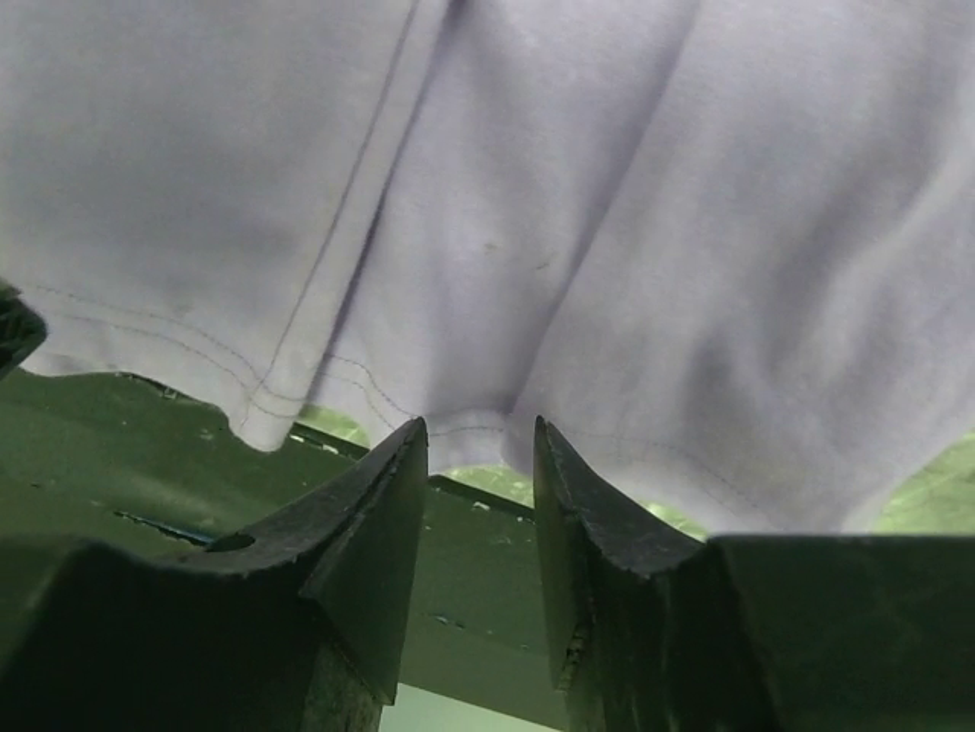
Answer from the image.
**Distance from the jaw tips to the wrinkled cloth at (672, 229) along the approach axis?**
Roughly 2.9 cm

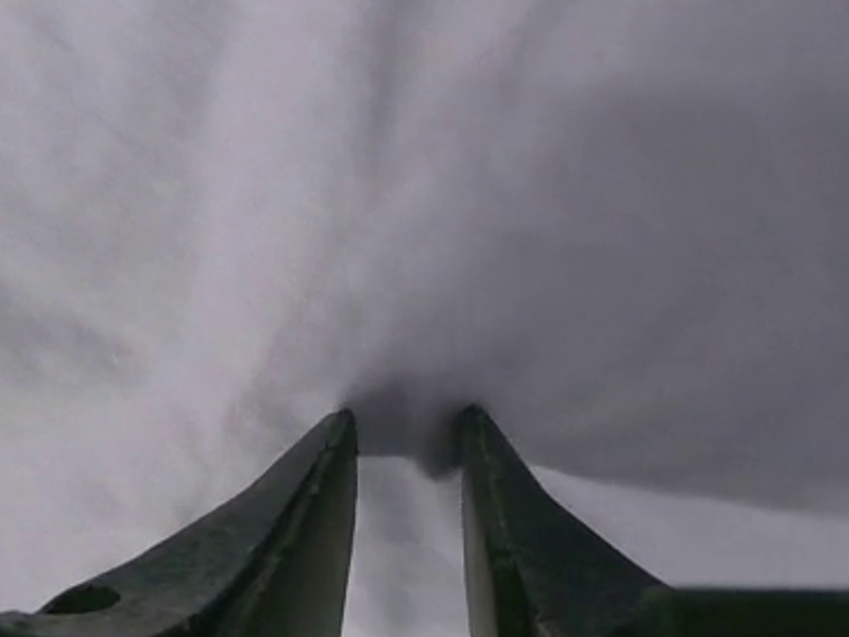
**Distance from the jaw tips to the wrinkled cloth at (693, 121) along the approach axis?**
Roughly 2.1 cm

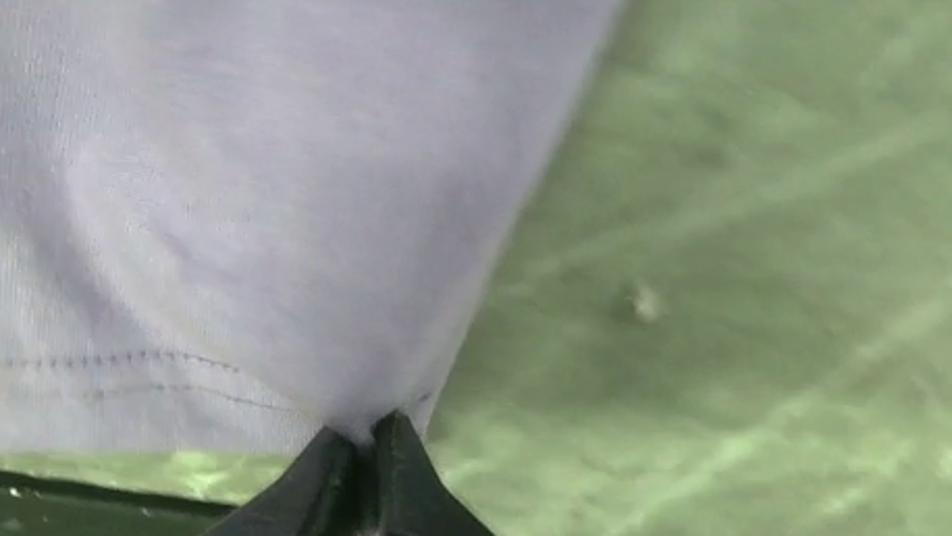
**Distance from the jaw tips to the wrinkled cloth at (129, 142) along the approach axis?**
Roughly 1.7 cm

